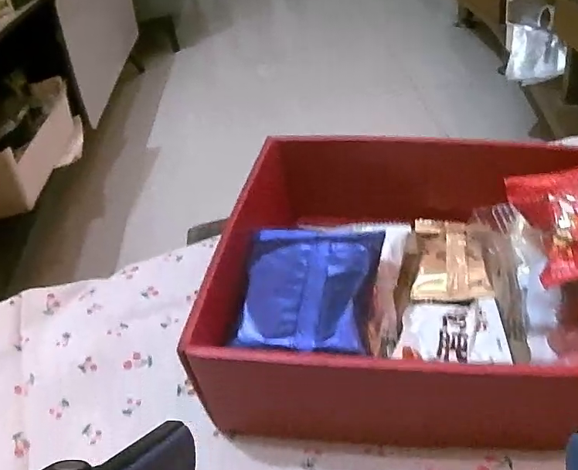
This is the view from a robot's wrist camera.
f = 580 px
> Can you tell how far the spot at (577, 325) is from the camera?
Around 26.6 cm.
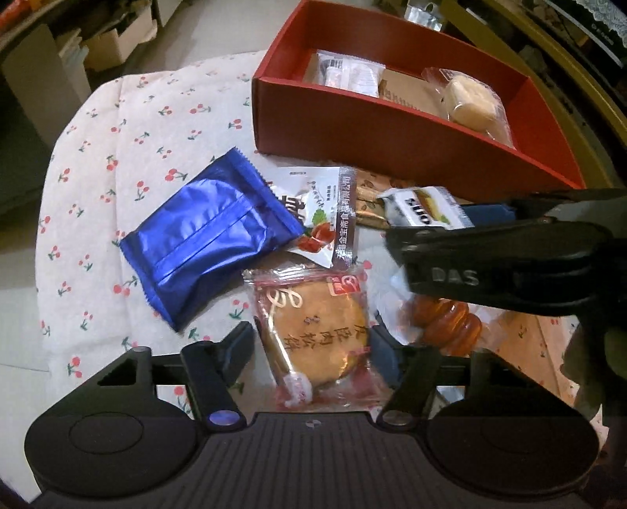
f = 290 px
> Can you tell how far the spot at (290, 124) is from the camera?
Around 17.8 cm.
